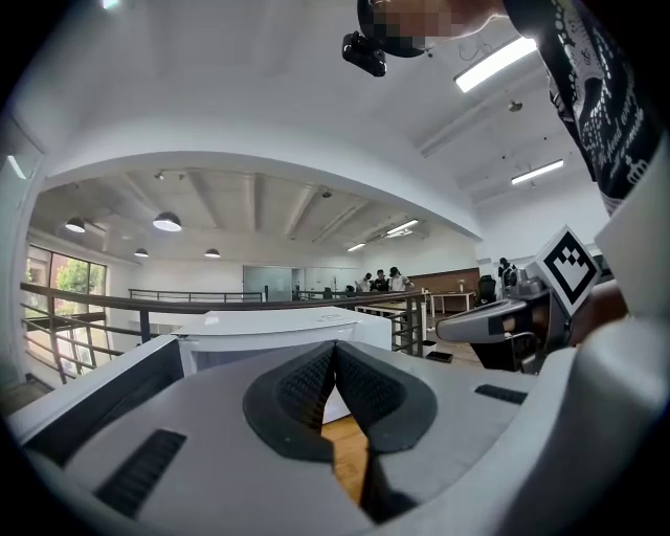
<question>i need the depth for point 382,151
a: 1.80 m
b: 0.90 m</question>
<answer>a</answer>
<question>how far is it point 382,151 to point 479,273
a: 5.78 m
b: 4.02 m</question>
<answer>b</answer>
<question>Roughly how much farther back than point 302,142 is point 274,232?
a: 7.93 m
b: 3.88 m
c: 16.20 m</question>
<answer>b</answer>
<question>Need depth of point 459,267 from the camera.
a: 3.81 m
b: 5.45 m</question>
<answer>a</answer>
<question>Estimate, in the real 3D scene, the distance from point 274,232 to point 302,142.
a: 4.25 m
b: 7.60 m</question>
<answer>a</answer>
